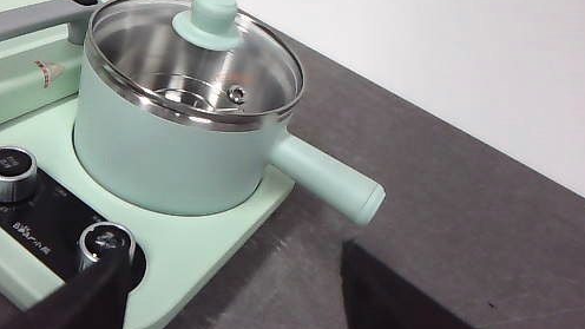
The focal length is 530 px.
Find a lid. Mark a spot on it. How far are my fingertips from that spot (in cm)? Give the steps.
Where the fingertips would meet: pixel (239, 261), depth ≈ 12.3 cm
Lid: pixel (195, 59), depth ≈ 39.3 cm
Forward = object depth - fingertip depth = 39.3 - 12.3 = 27.0 cm
Right of the fingertips ≈ -3.0 cm
Down from the fingertips ≈ -8.5 cm
Total distance = √(forward² + right² + down²) = √(27.0² + (-3.0)² + (-8.5)²) = 28.5 cm
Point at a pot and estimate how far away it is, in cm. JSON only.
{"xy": [192, 87], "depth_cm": 42.2}
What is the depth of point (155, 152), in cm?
34.6
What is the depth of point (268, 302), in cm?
41.5
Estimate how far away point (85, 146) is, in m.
0.383
